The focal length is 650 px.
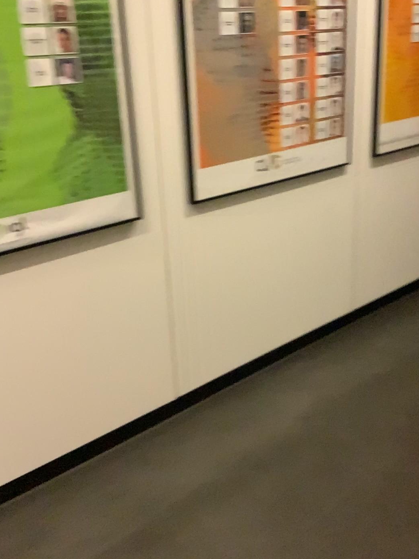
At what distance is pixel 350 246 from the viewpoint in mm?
3113

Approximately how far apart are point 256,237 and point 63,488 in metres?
1.18

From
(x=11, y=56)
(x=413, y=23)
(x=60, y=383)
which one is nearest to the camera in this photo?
(x=11, y=56)

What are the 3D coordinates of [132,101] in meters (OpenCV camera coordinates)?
(-0.25, -0.58, 2.09)

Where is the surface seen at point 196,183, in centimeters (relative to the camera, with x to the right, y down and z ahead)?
(-5, -35, 236)

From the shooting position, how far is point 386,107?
2995mm

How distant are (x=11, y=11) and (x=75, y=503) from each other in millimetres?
1513

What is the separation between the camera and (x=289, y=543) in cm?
195

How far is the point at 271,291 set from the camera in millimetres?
2813

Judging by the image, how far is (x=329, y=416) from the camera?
254 centimetres

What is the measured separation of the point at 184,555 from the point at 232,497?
10.8 inches

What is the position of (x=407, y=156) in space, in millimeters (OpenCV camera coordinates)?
(1017, -631, 3242)

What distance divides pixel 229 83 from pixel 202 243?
61 cm

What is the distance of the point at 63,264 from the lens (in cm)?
209

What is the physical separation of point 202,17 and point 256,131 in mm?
492

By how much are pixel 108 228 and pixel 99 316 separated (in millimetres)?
305

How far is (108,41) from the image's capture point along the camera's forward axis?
1.96 metres

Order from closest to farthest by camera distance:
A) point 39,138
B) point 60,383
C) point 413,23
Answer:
point 39,138
point 60,383
point 413,23

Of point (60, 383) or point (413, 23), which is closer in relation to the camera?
point (60, 383)

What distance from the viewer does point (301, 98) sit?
8.51 feet

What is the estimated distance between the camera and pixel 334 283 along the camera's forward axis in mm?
3109

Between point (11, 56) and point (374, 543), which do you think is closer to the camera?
point (11, 56)

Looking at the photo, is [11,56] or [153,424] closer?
[11,56]
